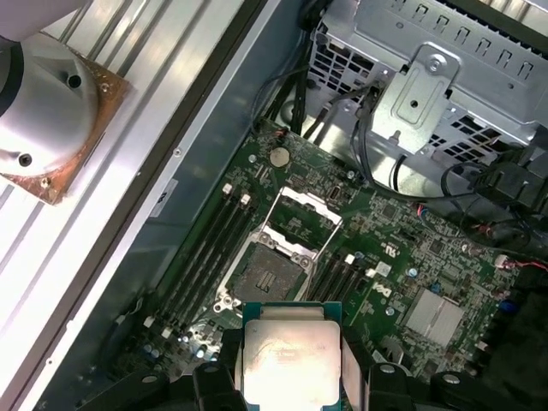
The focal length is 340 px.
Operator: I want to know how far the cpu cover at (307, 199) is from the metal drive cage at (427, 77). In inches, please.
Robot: ~5.4 in.
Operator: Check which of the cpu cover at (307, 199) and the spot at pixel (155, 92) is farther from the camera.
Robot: The spot at pixel (155, 92).
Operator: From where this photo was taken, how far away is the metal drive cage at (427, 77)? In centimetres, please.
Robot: ~26.7 cm.
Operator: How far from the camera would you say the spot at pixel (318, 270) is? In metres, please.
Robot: ~0.336 m.
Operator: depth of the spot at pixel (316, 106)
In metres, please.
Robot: ~0.368 m.
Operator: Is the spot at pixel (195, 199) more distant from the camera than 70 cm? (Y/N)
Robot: N.
